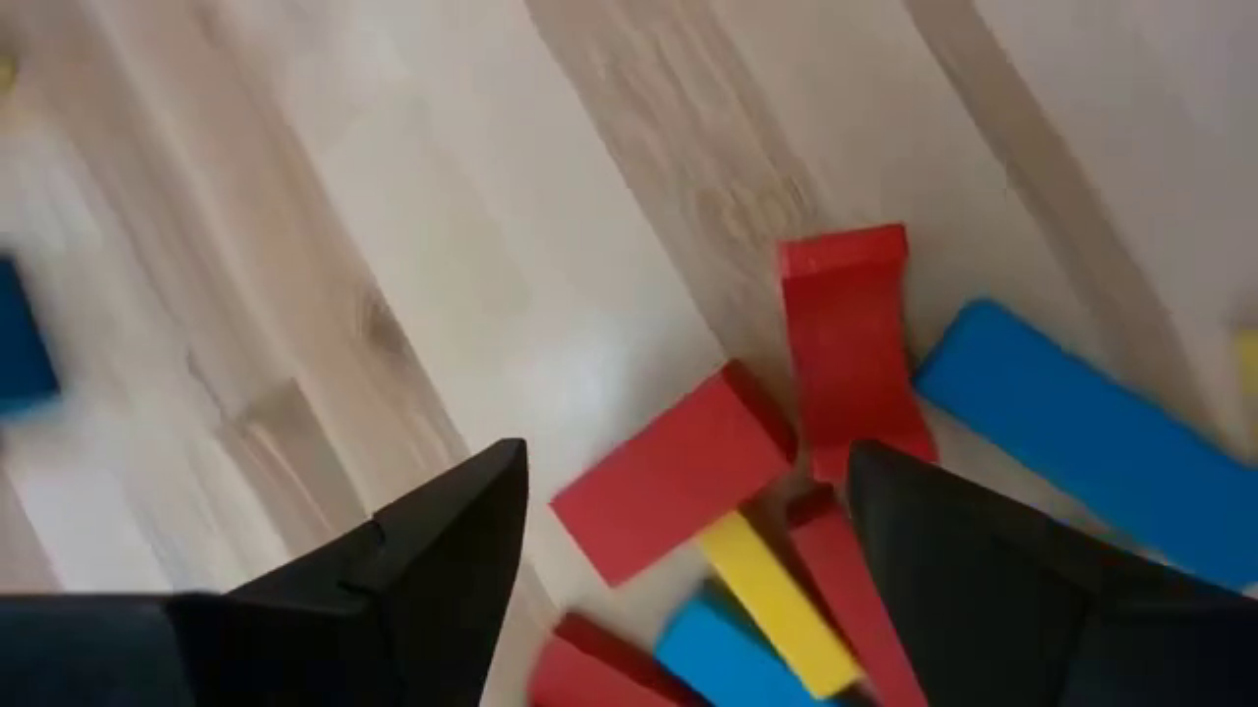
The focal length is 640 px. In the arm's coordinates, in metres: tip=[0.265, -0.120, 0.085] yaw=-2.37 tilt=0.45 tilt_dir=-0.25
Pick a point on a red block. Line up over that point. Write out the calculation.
Red block: at (714, 448)
Going straight down, the gripper lands at: (729, 441)
Error right in the picture ≈ -0.004 m
Error up in the picture ≈ -0.002 m
Picture right, in the arm's axes = (cos(yaw), sin(yaw)) = (cos(-2.37), sin(-2.37)) = (-0.717, -0.697)
Picture up, in the arm's axes = (-sin(yaw), cos(yaw)) = (0.697, -0.717)
Move = error right × picture right + error up × picture up = -0.004 × (-0.717, -0.697) + (-0.002) × (0.697, -0.717) = (0.001, 0.004) m
Goal = tip + move = (0.265, -0.120) + (0.001, 0.004) = (0.266, -0.116) m
Distance to move = √(0.001² + 0.004²) = 0.004 m
Lined up already (within 0.02 m)? 0.004 < 0.02, so yes
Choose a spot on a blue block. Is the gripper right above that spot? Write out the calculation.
Blue block: at (1089, 435)
Going straight down, the gripper lands at: (729, 441)
Error right in the picture ≈ 0.090 m
Error up in the picture ≈ 0.001 m
Picture right, in the arm's axes = (cos(yaw), sin(yaw)) = (cos(-2.37), sin(-2.37)) = (-0.717, -0.697)
Picture up, in the arm's axes = (-sin(yaw), cos(yaw)) = (0.697, -0.717)
Move = error right × picture right + error up × picture up = 0.090 × (-0.717, -0.697) + 0.001 × (0.697, -0.717) = (-0.064, -0.063) m
Goal = tip + move = (0.265, -0.120) + (-0.064, -0.063) = (0.201, -0.183) m
Distance to move = √((-0.064)² + (-0.063)²) = 0.090 m
Lined up (within 0.02 m)? 0.090 ≥ 0.02, so no
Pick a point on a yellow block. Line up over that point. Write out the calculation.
Yellow block: at (793, 625)
Going straight down, the gripper lands at: (729, 441)
Error right in the picture ≈ 0.016 m
Error up in the picture ≈ -0.051 m
Picture right, in the arm's axes = (cos(yaw), sin(yaw)) = (cos(-2.37), sin(-2.37)) = (-0.717, -0.697)
Picture up, in the arm's axes = (-sin(yaw), cos(yaw)) = (0.697, -0.717)
Move = error right × picture right + error up × picture up = 0.016 × (-0.717, -0.697) + (-0.051) × (0.697, -0.717) = (-0.047, 0.025) m
Goal = tip + move = (0.265, -0.120) + (-0.047, 0.025) = (0.218, -0.095) m
Distance to move = √((-0.047)² + 0.025²) = 0.053 m
Lined up already (within 0.02 m)? 0.053 ≥ 0.02, so no
